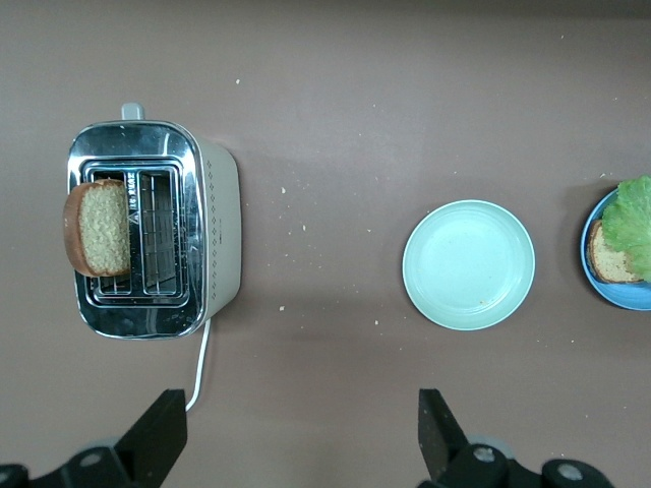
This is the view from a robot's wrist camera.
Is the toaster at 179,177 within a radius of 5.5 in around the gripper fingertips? no
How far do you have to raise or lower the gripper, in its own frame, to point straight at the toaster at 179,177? up 4.6 in
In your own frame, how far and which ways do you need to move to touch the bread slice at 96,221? left 9.2 in / up 2.7 in / forward 9.9 in
